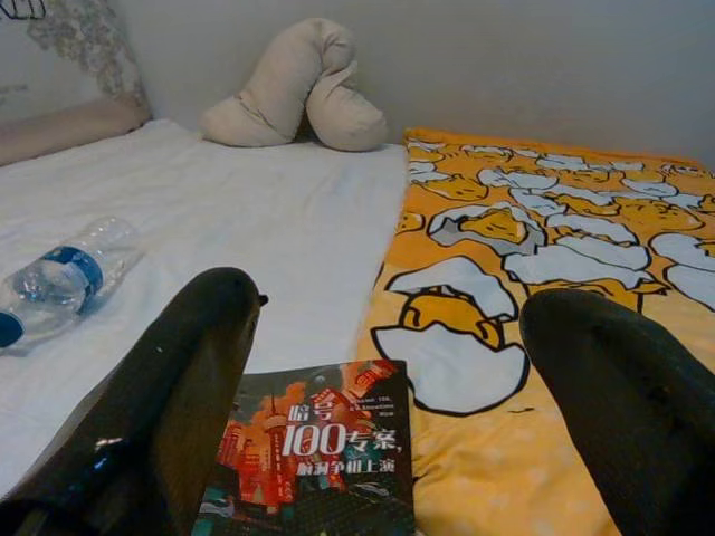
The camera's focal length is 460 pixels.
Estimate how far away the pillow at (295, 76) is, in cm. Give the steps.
Physical size: about 26.8 cm
Edges: (293, 139), (297, 24)
Size in the image = sqrt((297 - 293)^2 + (139 - 24)^2) = 115 px
Distance from the camera = focal length * physical size / size in the image = 460 * 26.8 / 115 = 107.2 cm
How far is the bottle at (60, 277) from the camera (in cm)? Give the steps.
Physical size: about 6.5 cm
Edges: (46, 255), (83, 312)
Size in the image = sqrt((83 - 46)^2 + (312 - 255)^2) = 68 px
Distance from the camera = focal length * physical size / size in the image = 460 * 6.5 / 68 = 44.0 cm
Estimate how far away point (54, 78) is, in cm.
101.8
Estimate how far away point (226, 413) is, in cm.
8.8
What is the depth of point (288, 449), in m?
0.305
